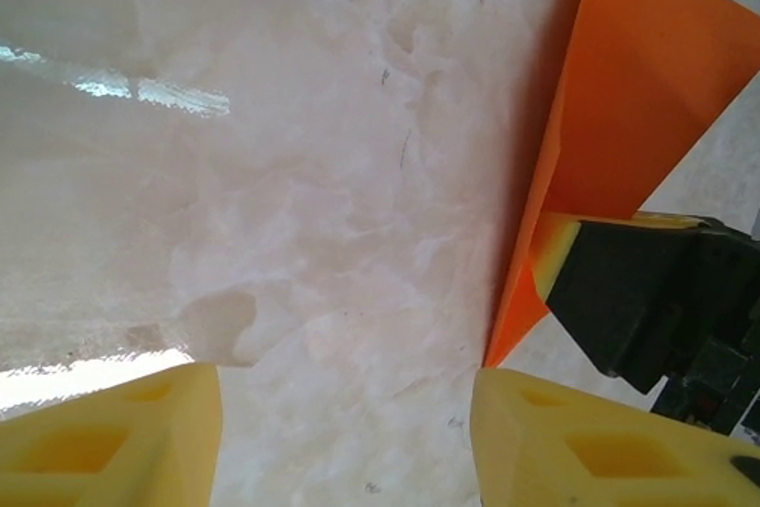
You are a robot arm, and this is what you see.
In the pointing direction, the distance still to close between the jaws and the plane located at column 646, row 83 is 0.168 meters.
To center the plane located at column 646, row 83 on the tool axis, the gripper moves 0.124 meters to the right and 0.000 meters up.
